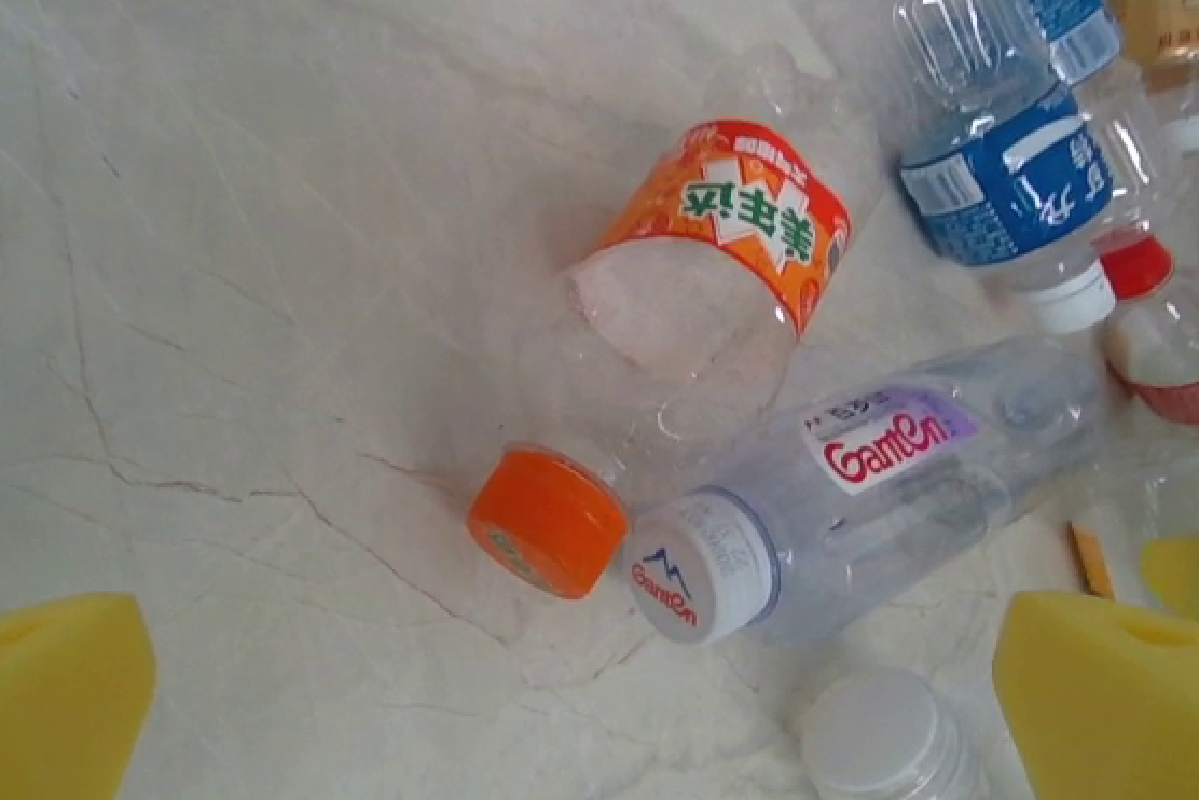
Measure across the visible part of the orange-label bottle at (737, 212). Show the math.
Real span ~ 4.9 cm
Endpoints: (650, 177), (840, 254)
Span in pixels = sqrt((840 - 650)**2 + (254 - 177)**2) = 205 px
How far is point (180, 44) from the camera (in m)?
0.181
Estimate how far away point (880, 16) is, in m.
0.294
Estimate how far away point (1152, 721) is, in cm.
7.0
